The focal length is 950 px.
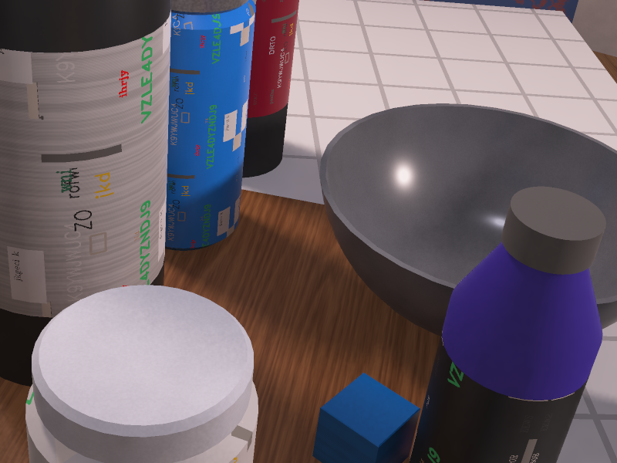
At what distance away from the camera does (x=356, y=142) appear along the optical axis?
49.4 cm

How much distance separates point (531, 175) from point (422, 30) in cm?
27.9

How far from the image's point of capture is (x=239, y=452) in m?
0.258

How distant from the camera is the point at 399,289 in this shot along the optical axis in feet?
1.330

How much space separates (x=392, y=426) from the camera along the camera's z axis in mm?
366

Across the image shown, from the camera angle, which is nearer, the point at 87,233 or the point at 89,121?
the point at 89,121

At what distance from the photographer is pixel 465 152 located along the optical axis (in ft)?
1.736

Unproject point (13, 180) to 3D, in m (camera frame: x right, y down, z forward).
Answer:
(-0.107, -0.019, 0.342)

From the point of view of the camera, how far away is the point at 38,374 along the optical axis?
9.75 inches

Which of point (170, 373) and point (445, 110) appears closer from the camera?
point (170, 373)

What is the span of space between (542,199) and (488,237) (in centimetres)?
22.1

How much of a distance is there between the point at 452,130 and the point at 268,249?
0.123m

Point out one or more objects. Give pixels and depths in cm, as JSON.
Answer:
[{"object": "cube", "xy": [365, 425], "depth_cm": 36.5}, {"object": "bowl", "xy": [453, 197], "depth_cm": 52.8}, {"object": "bottle", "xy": [517, 339], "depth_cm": 29.9}]

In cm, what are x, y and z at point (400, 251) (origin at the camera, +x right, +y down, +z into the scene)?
(4.9, 1.1, 50.1)

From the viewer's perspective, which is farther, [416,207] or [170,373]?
[416,207]

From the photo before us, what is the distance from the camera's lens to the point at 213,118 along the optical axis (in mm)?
444

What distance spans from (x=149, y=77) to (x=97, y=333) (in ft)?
0.389

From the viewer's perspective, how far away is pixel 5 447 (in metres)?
0.373
